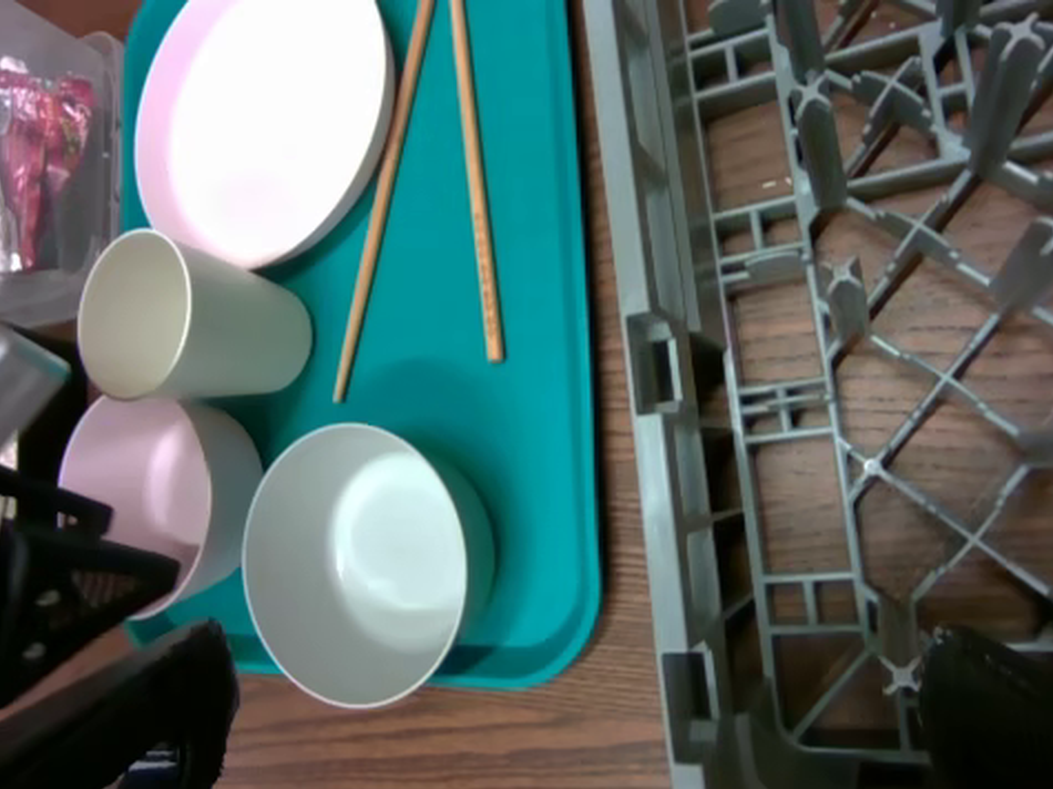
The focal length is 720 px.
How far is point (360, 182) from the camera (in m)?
0.364
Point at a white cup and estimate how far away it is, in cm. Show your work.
Position in the image: (193, 315)
Edge pixels: (193, 400), (197, 251)
Size in pixels = √((197 − 193)² + (400 − 251)²) = 149 px
True size ≈ 6.8 cm
Depth = focal length × true size / size in pixels = 720 × 6.8 / 149 = 32.9 cm
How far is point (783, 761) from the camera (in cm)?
25.4
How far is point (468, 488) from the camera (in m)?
0.320
